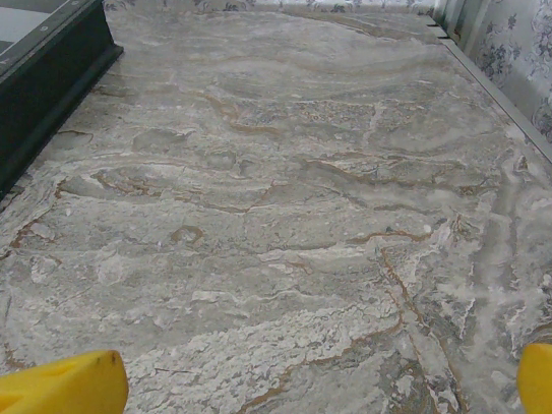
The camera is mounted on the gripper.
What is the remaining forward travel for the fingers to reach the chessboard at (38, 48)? 0.166 metres
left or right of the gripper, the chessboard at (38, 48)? Left
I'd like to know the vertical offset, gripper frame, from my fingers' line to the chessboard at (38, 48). 0.064 metres up
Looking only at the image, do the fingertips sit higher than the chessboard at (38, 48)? No
